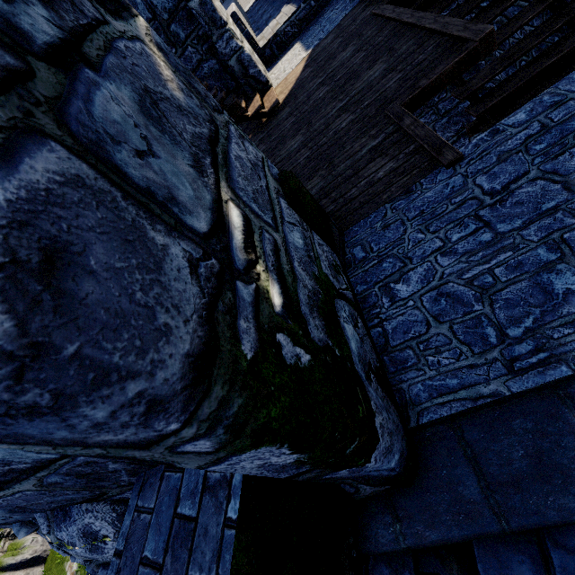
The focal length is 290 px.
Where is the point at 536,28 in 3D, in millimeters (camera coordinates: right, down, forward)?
(3682, -3828, 4246)

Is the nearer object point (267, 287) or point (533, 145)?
point (267, 287)

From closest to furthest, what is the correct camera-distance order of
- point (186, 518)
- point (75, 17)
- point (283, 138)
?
1. point (75, 17)
2. point (186, 518)
3. point (283, 138)

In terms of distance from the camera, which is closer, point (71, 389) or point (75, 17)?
point (71, 389)

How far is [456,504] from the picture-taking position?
59.8 inches

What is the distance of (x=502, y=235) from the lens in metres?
2.00

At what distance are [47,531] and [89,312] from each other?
2.79m

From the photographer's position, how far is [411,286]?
7.41 feet

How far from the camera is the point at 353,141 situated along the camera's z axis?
3732 millimetres

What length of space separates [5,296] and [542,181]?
2832mm

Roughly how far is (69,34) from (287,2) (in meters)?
11.6

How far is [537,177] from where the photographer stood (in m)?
2.04

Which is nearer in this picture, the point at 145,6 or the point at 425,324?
the point at 425,324

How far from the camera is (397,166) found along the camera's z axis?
300 cm

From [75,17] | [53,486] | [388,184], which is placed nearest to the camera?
[75,17]

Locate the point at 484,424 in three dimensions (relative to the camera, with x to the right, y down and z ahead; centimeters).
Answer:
(110, 76, 160)

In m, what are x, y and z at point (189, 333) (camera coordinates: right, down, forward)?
(-0.26, 0.12, 0.75)

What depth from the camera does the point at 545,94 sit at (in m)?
2.33

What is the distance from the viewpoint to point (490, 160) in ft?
7.74

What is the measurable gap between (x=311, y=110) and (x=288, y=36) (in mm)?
4888

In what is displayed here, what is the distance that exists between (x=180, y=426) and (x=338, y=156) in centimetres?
384

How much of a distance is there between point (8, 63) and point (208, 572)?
1.81 m

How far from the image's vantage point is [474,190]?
91.2 inches
